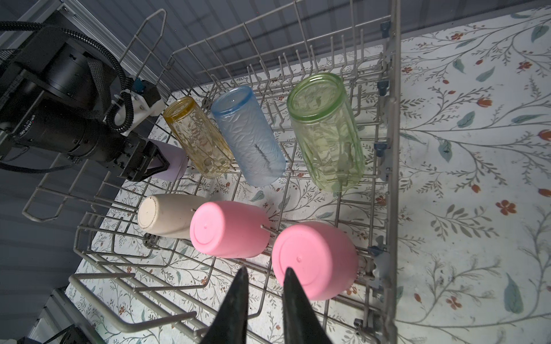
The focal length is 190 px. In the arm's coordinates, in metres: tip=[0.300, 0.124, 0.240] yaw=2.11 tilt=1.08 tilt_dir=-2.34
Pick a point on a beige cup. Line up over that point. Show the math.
Beige cup: pixel (165, 211)
Going straight down, the gripper lands at: (311, 286)
Error right in the image ~ -0.217 m
Error up in the image ~ 0.094 m
Image right, in the arm's axes = (cos(yaw), sin(yaw)) = (cos(2.11), sin(2.11)) = (-0.513, 0.858)
Image up, in the arm's axes = (-sin(yaw), cos(yaw)) = (-0.858, -0.513)
Move = error right * image right + error up * image up = -0.217 * (-0.513, 0.858) + 0.094 * (-0.858, -0.513) = (0.031, -0.234) m
Goal = tip + move = (0.300, 0.124) + (0.031, -0.234) = (0.331, -0.110) m
Distance to move = sqrt(0.031**2 + (-0.234)**2) = 0.236 m
Lined up before moving (within 0.02 m)? 0.236 >= 0.02, so no
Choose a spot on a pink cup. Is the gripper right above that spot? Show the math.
Pink cup: pixel (226, 233)
Going straight down, the gripper lands at: (311, 286)
Error right in the image ~ -0.096 m
Error up in the image ~ 0.052 m
Image right, in the arm's axes = (cos(yaw), sin(yaw)) = (cos(2.11), sin(2.11)) = (-0.513, 0.858)
Image up, in the arm's axes = (-sin(yaw), cos(yaw)) = (-0.858, -0.513)
Move = error right * image right + error up * image up = -0.096 * (-0.513, 0.858) + 0.052 * (-0.858, -0.513) = (0.005, -0.109) m
Goal = tip + move = (0.300, 0.124) + (0.005, -0.109) = (0.305, 0.015) m
Distance to move = sqrt(0.005**2 + (-0.109)**2) = 0.109 m
Lined up (within 0.02 m)? 0.109 >= 0.02, so no
